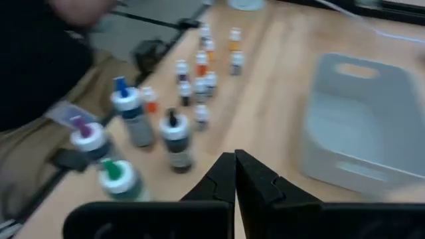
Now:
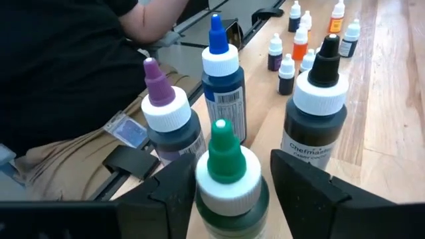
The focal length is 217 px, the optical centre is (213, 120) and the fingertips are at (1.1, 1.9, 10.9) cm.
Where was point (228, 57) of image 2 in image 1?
[130, 100]
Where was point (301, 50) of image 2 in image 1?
[203, 69]
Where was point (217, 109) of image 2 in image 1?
[128, 127]
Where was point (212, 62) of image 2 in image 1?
[120, 103]
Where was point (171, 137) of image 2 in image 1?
[92, 153]
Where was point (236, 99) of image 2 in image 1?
[137, 122]
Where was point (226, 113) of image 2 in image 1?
[134, 129]
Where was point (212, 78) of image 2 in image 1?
[121, 111]
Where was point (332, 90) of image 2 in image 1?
[176, 129]
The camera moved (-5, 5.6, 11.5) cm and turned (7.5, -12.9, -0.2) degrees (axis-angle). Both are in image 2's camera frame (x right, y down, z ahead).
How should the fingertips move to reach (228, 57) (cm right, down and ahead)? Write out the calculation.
Match in image 1: (130, 100)
Lens distortion: small
Without the rotation = (130, 100) rotated by (-7.5, 12.9, 0.2) degrees = (183, 129)
Disparity in y = 129 - 57 = 72 px
Pixels from centre = 129 - 120 = 9 px
Depth = (focal length · move down - pixels from centre · move ahead) / disparity = (217 · 5.6 - 9 · 11.5) / 72 = (1215.2 - 103.5) / 72 = 1111.7 / 72 = 15.4 cm
Right of the camera = (x - centre x) · depth / focal length = (228 - 213) · 15.4 / 217 = 1.1 cm
Down from the camera = (y - centre y) · depth / focal length = (57 - 120) · 15.4 / 217 = -4.5 cm
From the fingertips = (right, down, depth) - fingertips = (1.1, -4.5, 15.4) - (1.1, 1.9, 10.9) = (0.0, -6.4, 4.5) cm
Between the fingers? no
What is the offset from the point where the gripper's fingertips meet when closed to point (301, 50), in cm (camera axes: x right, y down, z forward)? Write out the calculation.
Match in image 1: (203, 69)
Lens distortion: small
Without the rotation = (203, 69) rotated by (-7.5, 12.9, 0.2) degrees = (252, 98)
Disparity in x = 252 - 301 = -49 px
Pixels from centre = 252 - 213 = 39 px
Depth = (focal length · move right - pixels from centre · move ahead) / disparity = (217 · (-5) - 39 · 11.5) / (-49) = (-1085 - 448.5) / (-49) = -1533.5 / (-49) = 31.3 cm
Right of the camera = (x - centre x) · depth / focal length = (301 - 213) · 31.3 / 217 = 12.7 cm
Down from the camera = (y - centre y) · depth / focal length = (50 - 120) · 31.3 / 217 = -10.1 cm
From the fingertips = (right, down, depth) - fingertips = (12.7, -10.1, 31.3) - (1.1, 1.9, 10.9) = (11.6, -12.0, 20.4) cm
Between the fingers? no
